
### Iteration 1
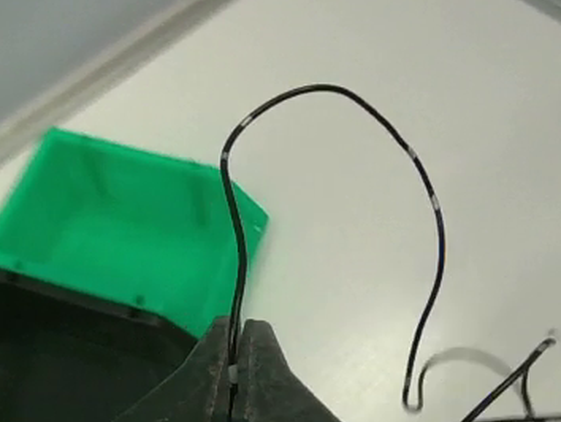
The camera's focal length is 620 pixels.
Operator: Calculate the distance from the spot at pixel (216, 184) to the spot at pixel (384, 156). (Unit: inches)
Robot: 7

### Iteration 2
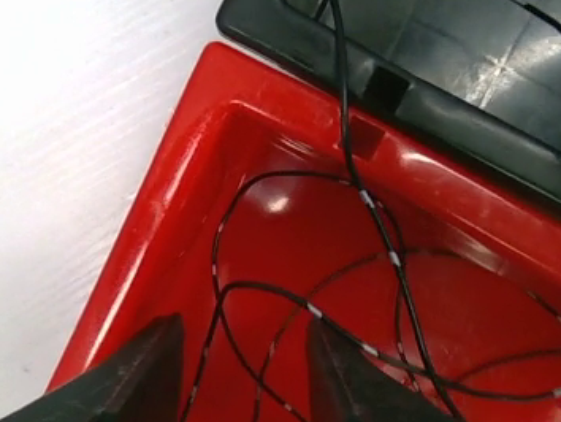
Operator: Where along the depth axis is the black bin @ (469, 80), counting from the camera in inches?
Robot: 7
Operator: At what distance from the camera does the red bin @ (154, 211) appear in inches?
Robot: 5

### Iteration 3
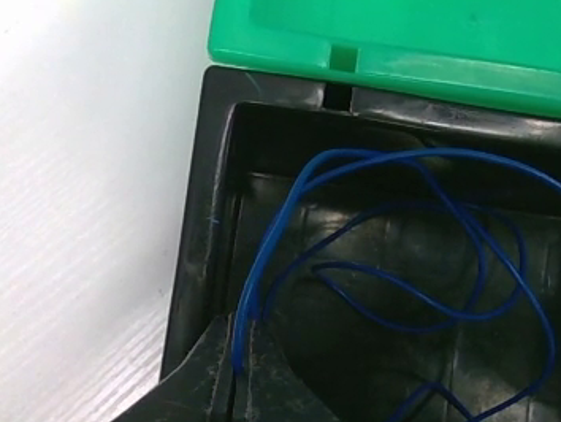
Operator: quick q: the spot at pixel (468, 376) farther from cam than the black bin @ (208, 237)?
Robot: yes
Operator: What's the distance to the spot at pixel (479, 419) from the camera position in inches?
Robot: 9
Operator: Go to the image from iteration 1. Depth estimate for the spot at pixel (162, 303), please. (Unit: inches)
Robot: 16
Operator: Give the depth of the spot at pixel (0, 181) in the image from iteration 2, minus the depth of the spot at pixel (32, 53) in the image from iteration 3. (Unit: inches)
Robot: -2
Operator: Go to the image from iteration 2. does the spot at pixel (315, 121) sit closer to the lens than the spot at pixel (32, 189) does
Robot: yes
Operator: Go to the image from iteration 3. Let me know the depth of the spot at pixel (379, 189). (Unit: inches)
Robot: 9
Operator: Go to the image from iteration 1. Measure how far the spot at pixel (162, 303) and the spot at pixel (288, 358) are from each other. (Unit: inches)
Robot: 5
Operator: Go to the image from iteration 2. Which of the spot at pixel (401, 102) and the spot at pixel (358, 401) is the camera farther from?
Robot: spot at pixel (401, 102)
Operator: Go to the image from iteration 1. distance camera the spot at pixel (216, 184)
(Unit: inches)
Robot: 18
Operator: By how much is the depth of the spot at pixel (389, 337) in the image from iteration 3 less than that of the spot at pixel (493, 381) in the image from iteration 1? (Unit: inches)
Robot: 9
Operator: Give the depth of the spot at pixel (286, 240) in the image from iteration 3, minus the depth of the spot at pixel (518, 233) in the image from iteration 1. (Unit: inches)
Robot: -12
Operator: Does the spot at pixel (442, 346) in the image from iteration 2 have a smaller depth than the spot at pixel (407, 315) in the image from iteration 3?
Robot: yes
